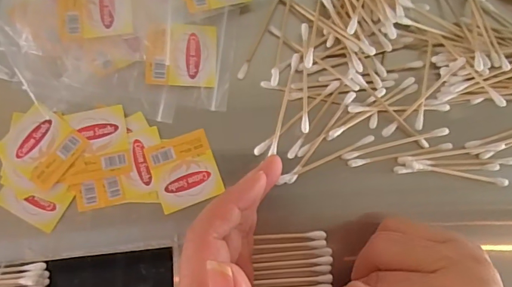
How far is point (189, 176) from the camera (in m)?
0.246
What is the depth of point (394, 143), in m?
0.259
